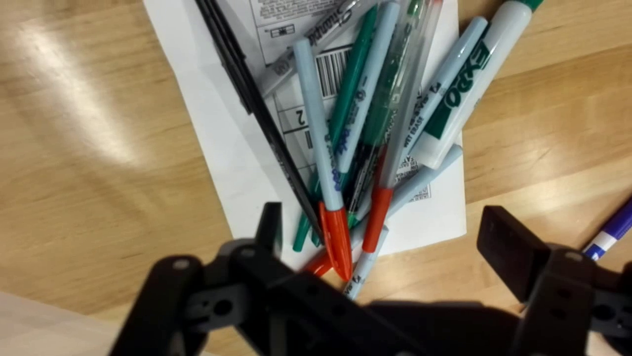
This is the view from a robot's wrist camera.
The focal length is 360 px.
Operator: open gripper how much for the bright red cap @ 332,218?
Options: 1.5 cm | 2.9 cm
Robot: 1.5 cm
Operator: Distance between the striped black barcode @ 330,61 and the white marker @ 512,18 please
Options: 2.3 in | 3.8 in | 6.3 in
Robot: 3.8 in
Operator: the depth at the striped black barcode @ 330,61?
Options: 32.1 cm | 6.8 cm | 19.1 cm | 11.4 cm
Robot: 19.1 cm
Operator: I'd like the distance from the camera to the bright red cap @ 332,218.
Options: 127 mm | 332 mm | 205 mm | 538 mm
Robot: 205 mm
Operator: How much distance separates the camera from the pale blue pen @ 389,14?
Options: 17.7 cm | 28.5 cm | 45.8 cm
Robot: 17.7 cm
